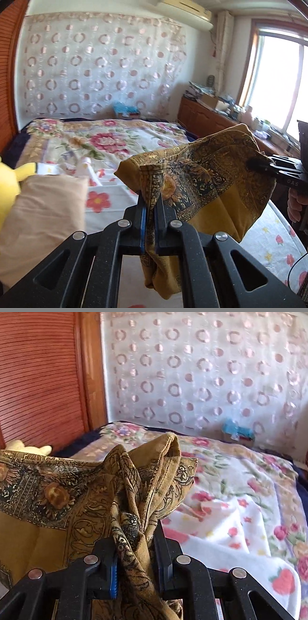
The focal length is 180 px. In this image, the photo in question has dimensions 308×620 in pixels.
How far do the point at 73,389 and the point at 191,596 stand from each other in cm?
127.2

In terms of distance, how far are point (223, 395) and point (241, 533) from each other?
1495mm

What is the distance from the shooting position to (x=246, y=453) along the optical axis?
3.571 ft

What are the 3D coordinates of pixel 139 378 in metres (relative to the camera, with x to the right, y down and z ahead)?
(-0.134, -0.953, 1.859)

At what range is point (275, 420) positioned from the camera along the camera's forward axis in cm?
147.4

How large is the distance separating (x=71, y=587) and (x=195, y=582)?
1.86 inches

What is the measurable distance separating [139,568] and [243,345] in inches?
73.99

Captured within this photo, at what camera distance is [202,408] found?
175.5 cm

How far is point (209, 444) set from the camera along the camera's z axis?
3.907ft

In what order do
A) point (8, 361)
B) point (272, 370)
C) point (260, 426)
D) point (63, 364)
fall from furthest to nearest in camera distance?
point (260, 426)
point (272, 370)
point (63, 364)
point (8, 361)

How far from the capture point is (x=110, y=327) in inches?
65.04

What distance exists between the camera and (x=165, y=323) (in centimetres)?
145.2

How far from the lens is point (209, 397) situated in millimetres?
1677

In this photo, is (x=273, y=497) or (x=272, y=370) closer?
(x=273, y=497)

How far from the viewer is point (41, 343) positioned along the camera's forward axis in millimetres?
719

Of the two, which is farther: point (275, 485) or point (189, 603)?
point (275, 485)

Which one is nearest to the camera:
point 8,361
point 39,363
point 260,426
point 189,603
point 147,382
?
point 189,603

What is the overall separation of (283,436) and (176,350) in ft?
4.35

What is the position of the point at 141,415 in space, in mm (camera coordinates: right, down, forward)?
(-135, -575, 2065)

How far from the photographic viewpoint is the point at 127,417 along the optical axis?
2.15m

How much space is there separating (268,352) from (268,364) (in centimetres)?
12.6

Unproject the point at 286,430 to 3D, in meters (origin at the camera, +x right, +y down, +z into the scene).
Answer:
(1.308, -0.370, 1.455)

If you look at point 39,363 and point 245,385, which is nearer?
point 39,363
